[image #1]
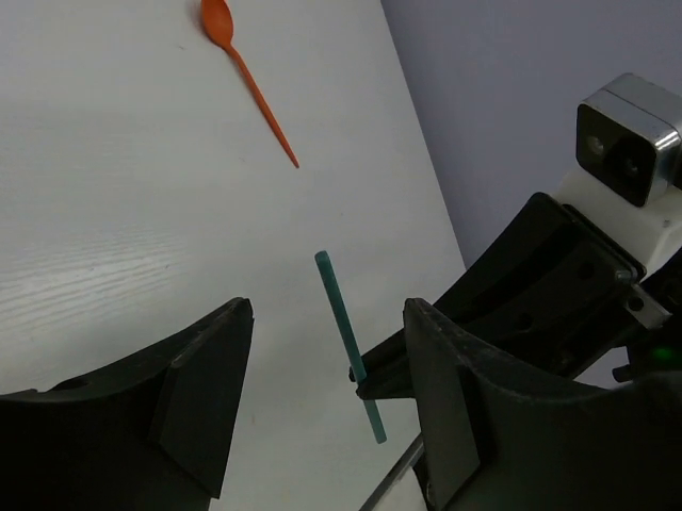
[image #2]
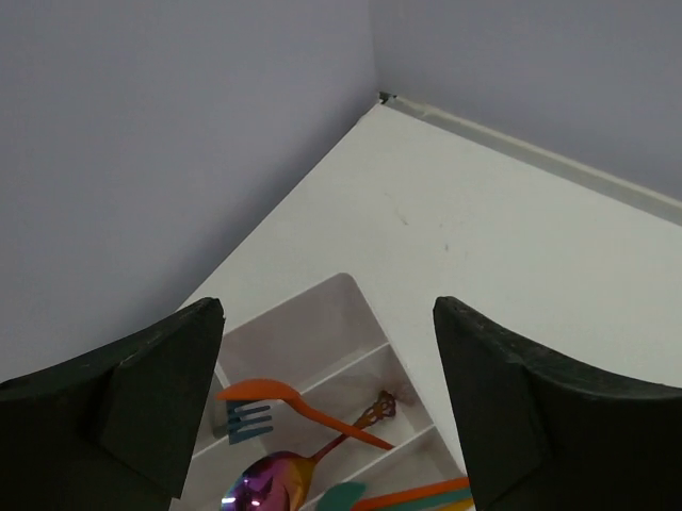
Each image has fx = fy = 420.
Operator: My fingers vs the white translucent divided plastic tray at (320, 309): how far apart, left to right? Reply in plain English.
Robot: Best guess: 0.009 meters left.
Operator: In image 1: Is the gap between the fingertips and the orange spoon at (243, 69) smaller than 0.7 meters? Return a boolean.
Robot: True
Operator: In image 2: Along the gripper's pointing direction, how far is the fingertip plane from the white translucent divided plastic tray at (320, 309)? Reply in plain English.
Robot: About 0.066 meters, forward only.
